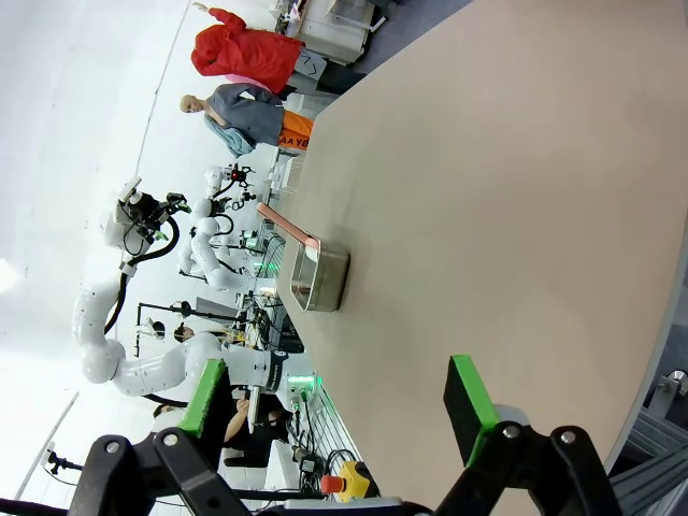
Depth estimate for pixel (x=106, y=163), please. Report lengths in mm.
Roughly 3756 mm from the viewpoint.

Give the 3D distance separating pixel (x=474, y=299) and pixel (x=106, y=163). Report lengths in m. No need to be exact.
Estimated: 4.59 m.

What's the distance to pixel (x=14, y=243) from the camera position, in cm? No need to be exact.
That's 349 cm.

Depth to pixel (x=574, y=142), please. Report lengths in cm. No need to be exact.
That's 24 cm.

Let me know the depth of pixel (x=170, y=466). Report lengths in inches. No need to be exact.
About 4 in from the camera.

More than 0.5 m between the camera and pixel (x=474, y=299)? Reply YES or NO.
NO.

